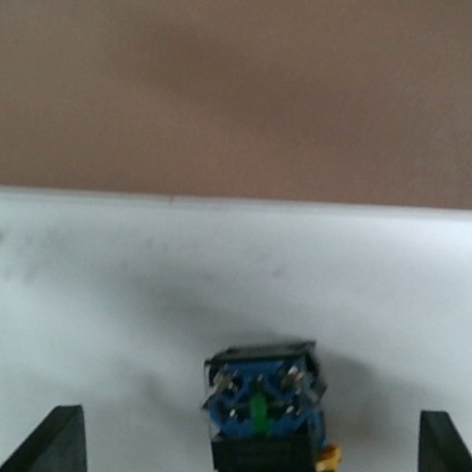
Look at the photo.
- How far is the red button at (x=260, y=416) in front of your fingers, counting only the direction they point? Measure in m.
- around 0.040 meters
